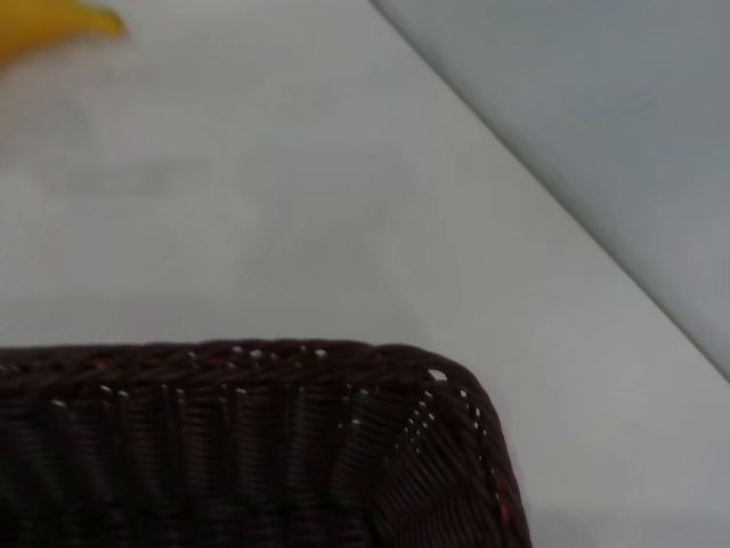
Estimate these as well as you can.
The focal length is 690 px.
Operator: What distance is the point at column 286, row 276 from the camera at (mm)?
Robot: 400 mm
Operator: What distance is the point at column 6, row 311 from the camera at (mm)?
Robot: 369 mm
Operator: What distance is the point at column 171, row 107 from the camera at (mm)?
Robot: 452 mm
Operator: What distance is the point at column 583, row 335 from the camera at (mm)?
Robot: 411 mm
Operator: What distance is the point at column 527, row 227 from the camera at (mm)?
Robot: 445 mm
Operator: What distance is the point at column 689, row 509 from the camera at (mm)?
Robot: 369 mm
